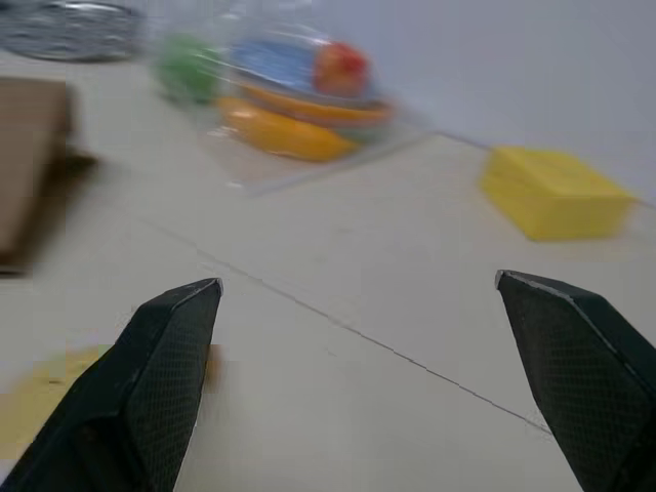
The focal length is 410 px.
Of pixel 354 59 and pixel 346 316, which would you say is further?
pixel 354 59

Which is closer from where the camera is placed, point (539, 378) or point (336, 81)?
point (539, 378)

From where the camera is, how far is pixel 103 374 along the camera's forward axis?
0.061m

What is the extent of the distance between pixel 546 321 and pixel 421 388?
165 millimetres

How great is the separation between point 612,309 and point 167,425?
0.080 m

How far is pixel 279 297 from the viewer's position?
0.273m

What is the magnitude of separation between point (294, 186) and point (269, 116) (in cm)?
9.2

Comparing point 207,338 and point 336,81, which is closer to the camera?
point 207,338

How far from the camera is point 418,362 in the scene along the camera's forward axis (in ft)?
0.811

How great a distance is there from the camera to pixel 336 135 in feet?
1.402

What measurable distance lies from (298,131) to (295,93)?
0.046m

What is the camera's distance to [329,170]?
0.413 meters

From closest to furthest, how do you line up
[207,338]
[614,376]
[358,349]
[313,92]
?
[614,376] → [207,338] → [358,349] → [313,92]

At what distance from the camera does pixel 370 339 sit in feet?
0.845

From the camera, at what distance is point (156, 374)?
0.065 metres

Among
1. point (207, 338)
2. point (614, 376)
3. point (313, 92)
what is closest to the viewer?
point (614, 376)

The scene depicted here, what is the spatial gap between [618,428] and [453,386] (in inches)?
7.23

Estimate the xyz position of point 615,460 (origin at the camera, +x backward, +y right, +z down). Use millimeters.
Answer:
(-62, 45, 33)

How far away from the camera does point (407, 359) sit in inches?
9.80

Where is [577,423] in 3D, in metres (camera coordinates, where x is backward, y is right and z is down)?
(-0.071, 0.045, 0.031)

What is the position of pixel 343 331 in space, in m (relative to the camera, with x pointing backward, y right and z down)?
(-0.259, 0.012, 0.054)

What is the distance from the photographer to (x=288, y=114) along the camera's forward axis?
1.381 ft

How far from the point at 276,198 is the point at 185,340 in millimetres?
299
